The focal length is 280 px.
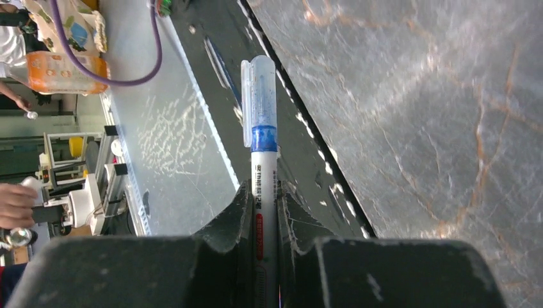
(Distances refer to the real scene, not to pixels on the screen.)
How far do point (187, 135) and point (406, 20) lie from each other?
0.979 feet

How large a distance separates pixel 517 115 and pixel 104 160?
830 millimetres

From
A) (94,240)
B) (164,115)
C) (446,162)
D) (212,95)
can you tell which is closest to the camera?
(94,240)

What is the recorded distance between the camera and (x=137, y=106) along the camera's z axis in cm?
53.4

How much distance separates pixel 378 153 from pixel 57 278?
0.588 feet

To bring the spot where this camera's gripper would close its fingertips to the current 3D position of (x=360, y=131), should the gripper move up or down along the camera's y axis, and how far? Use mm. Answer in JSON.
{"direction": "up", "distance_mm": 33}

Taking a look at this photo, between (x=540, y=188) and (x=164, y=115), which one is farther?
(x=164, y=115)

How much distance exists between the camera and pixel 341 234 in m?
0.21

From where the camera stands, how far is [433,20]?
15.0cm

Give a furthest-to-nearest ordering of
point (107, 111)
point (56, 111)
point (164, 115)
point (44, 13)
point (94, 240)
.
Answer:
point (56, 111), point (107, 111), point (44, 13), point (164, 115), point (94, 240)

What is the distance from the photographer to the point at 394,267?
32mm

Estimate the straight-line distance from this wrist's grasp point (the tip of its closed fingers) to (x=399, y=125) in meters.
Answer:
0.09

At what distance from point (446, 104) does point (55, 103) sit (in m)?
5.55

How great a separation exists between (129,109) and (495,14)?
60.4 cm

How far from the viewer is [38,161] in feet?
12.87

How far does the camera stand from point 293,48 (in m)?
0.23

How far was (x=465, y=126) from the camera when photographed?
145mm

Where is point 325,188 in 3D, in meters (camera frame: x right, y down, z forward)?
(0.044, 0.026, 0.218)

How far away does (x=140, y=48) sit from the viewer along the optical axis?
491 mm

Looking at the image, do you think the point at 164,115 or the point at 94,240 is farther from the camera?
the point at 164,115

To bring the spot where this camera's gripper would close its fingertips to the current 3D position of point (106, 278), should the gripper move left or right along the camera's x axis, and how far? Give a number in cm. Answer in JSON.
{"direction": "left", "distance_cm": 1.7}

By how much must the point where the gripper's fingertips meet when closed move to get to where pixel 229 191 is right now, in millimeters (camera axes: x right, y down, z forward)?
(-45, 25, 170)

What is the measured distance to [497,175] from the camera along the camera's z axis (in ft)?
0.45

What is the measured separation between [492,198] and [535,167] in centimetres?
2.3

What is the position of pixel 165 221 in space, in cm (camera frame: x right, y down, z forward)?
(-18.5, 11.7, 48.8)

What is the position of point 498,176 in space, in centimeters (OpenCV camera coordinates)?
(11.4, 1.1, 13.7)

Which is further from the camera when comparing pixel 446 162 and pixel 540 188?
pixel 446 162
